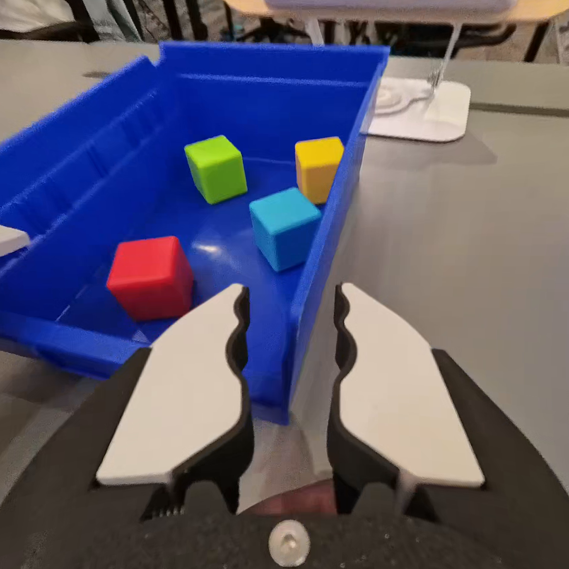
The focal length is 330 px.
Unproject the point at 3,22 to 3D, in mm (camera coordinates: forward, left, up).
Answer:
(999, 762, 704)

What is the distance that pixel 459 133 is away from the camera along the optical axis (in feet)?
1.269

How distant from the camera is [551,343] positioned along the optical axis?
206 millimetres

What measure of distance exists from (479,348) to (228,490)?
0.174m

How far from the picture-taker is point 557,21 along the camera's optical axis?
1730 millimetres

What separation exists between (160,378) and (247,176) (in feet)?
1.031

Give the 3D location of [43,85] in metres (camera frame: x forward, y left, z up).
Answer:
(0.609, 0.406, 0.332)

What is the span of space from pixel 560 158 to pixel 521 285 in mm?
199

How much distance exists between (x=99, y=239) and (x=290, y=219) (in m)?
0.160

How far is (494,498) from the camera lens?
0.055 metres

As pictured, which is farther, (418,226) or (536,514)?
(418,226)

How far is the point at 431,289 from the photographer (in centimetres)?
24.5

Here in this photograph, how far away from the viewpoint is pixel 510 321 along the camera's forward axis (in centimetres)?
22.0

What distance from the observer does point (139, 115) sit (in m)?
0.310

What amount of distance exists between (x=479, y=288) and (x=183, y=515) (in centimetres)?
25.0

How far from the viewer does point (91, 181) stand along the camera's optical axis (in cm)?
27.1

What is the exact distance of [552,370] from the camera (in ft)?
0.636

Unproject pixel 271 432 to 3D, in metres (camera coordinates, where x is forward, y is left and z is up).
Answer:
(0.183, 0.007, -0.085)
